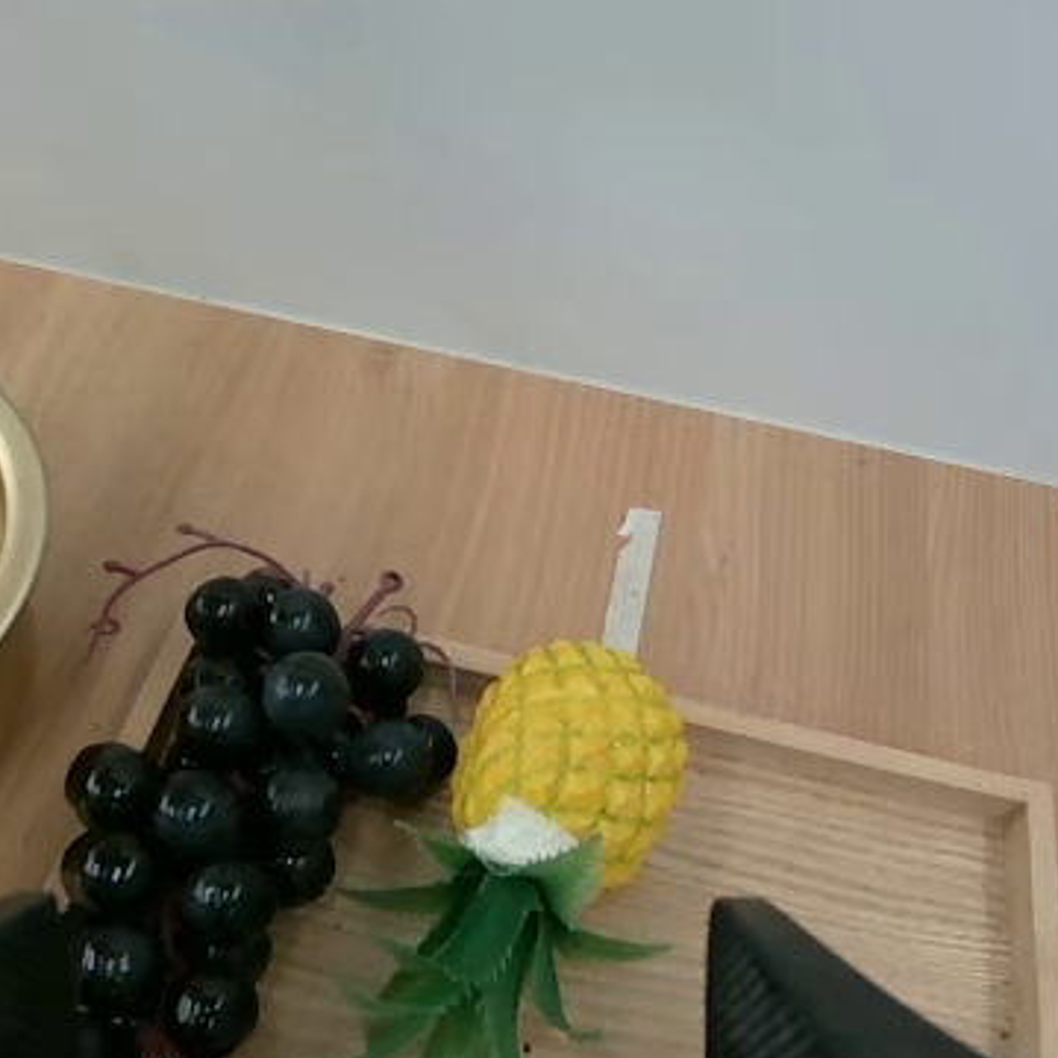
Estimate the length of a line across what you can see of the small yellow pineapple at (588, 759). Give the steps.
Physical size ≈ 5.4 cm
Opposite edges: (474, 713), (676, 795)
Size in the image = √((676 - 474)² + (795 - 713)²) = 218 px
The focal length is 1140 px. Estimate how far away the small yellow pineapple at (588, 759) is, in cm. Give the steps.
Depth = focal length · physical size / size in the image = 1140 · 5.4 / 218 = 28.2 cm
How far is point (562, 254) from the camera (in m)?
0.399
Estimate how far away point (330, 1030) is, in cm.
28.5
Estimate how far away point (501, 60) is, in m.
0.345
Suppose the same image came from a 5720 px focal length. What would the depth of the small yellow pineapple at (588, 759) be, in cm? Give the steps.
Depth = focal length · physical size / size in the image = 5720 · 5.4 / 218 = 141.7 cm
